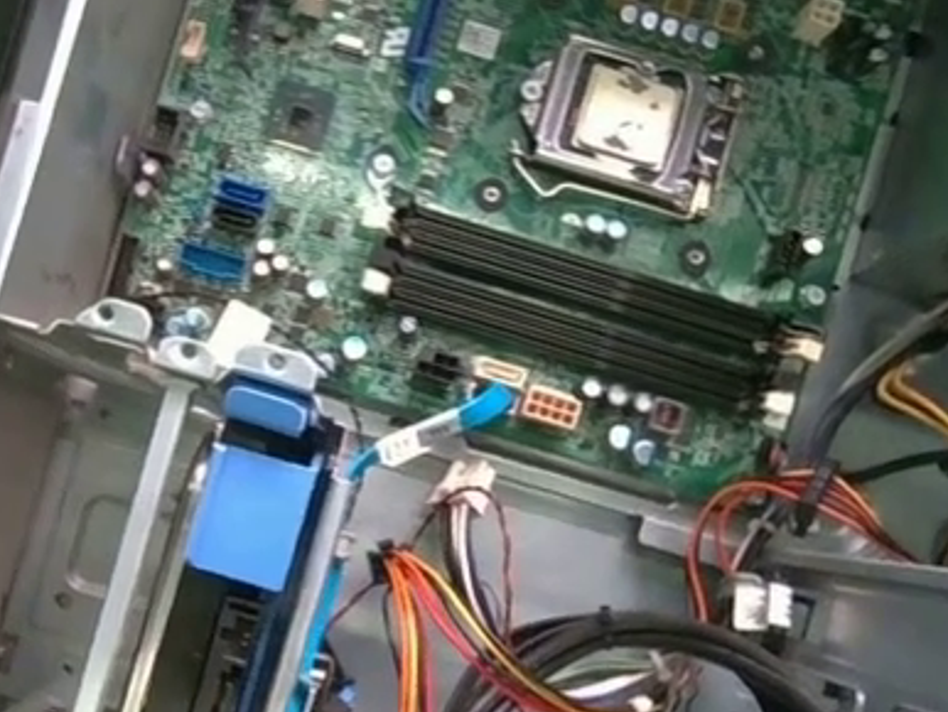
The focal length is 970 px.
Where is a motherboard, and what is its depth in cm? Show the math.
Location: (543, 148)
Edge pixels: (187, 14), (858, 220)
Span in pixels = √((858 − 187)² + (220 − 14)²) = 702 px
True span ≈ 25.1 cm
Distance from the camera = focal length × true span / span in pixels = 970 × 25.1 / 702 = 34.7 cm
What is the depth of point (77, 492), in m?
0.357
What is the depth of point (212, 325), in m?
0.342
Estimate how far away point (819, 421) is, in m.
0.338
